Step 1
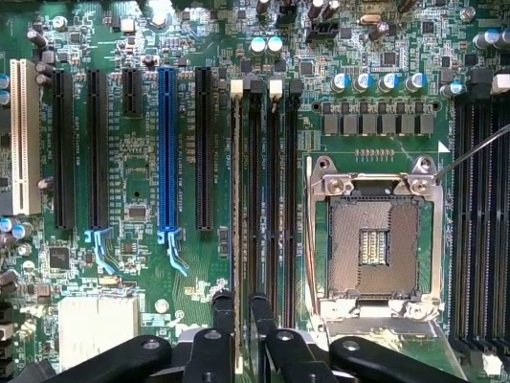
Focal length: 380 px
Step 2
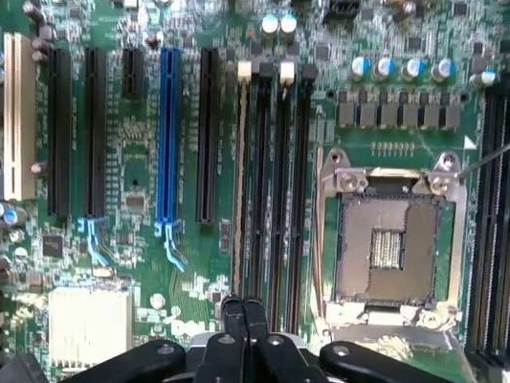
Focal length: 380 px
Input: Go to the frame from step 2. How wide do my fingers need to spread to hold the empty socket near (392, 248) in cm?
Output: Around 4.7 cm
